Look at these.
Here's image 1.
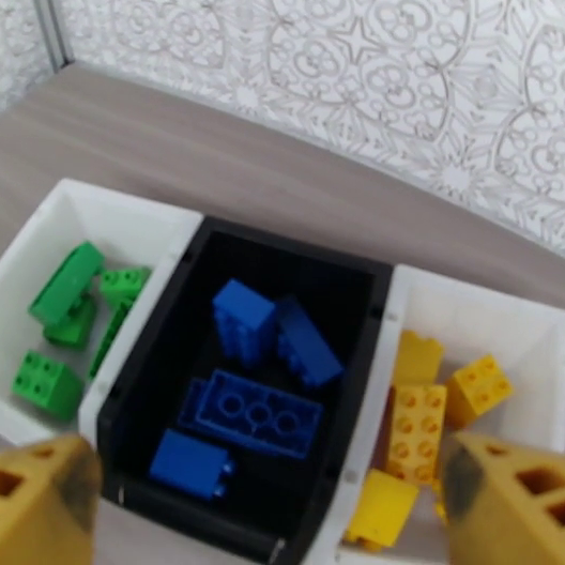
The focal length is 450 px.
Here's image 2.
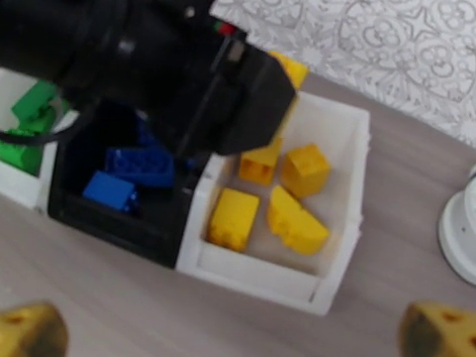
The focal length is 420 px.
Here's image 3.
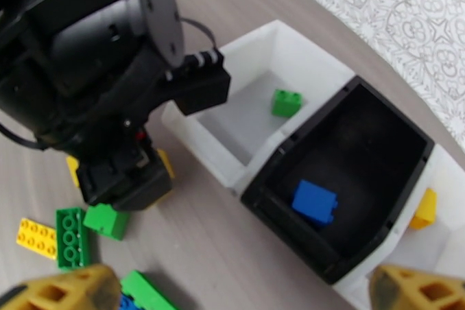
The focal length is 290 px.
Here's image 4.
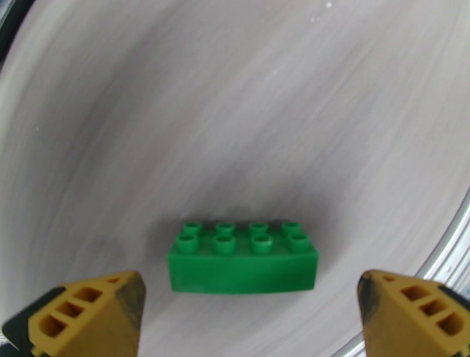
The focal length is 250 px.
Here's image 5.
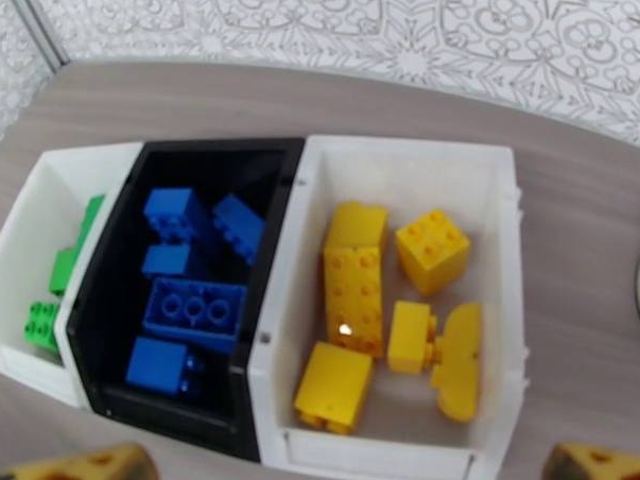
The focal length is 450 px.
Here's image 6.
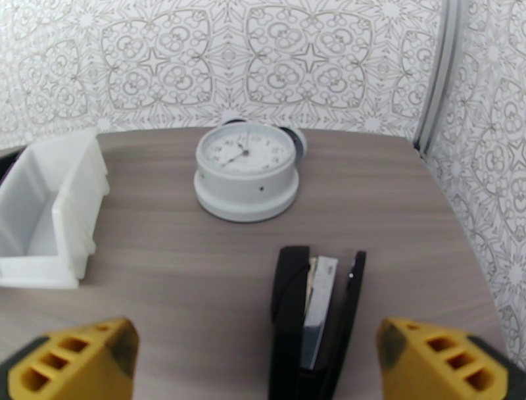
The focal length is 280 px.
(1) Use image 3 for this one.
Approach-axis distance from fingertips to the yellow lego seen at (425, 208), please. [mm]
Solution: 149
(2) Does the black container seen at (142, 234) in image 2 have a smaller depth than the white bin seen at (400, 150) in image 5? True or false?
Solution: false
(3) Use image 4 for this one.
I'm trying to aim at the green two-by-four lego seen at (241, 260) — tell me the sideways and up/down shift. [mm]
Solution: left by 4, then up by 10
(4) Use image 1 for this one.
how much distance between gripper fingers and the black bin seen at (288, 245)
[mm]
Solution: 181
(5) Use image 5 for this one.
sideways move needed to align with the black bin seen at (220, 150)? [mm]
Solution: left by 86
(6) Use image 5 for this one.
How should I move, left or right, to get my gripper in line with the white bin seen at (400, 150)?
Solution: right
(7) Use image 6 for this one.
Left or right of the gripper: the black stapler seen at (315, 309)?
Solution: right
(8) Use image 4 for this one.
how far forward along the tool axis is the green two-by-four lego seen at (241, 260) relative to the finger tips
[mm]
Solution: 8
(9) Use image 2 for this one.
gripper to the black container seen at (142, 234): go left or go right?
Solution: left
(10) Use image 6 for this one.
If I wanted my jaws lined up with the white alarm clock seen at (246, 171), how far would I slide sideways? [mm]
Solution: left by 16
